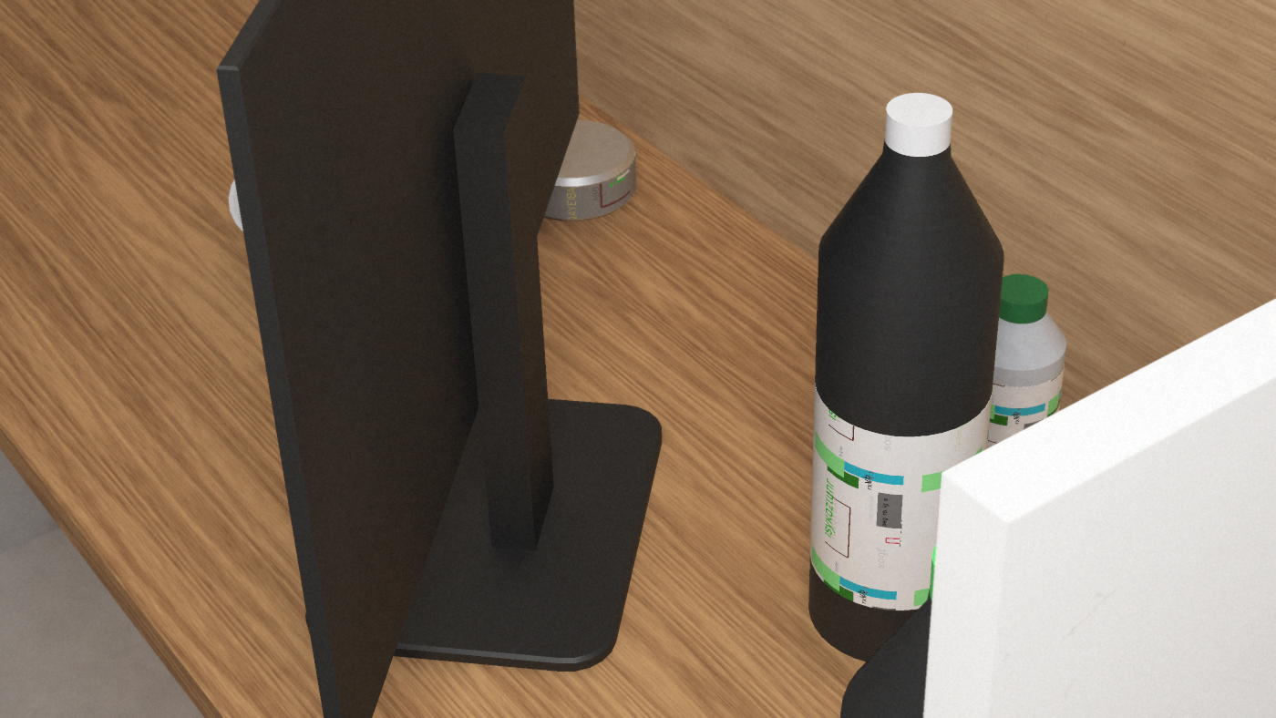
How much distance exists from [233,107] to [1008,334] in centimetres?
58.0

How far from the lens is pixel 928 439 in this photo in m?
1.037

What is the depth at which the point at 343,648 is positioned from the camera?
90.8 centimetres

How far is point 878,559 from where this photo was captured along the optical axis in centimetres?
108.6

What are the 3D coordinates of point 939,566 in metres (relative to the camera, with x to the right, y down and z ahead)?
(0.066, 0.045, 0.469)

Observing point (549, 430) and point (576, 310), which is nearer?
point (549, 430)

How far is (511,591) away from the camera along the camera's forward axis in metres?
1.167

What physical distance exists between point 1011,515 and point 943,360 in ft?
1.874

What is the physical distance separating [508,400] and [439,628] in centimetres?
12.8

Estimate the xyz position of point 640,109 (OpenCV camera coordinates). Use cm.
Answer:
(0.2, -23.3, 201.1)

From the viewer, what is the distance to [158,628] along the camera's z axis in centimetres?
116.8

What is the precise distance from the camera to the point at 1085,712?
1.647 ft

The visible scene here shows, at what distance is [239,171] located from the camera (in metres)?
0.750

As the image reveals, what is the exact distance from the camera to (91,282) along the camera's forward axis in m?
1.432

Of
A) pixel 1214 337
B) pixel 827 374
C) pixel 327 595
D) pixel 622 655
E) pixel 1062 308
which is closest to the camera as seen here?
pixel 1214 337

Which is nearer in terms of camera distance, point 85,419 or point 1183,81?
point 85,419

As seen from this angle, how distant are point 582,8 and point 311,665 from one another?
1024 mm

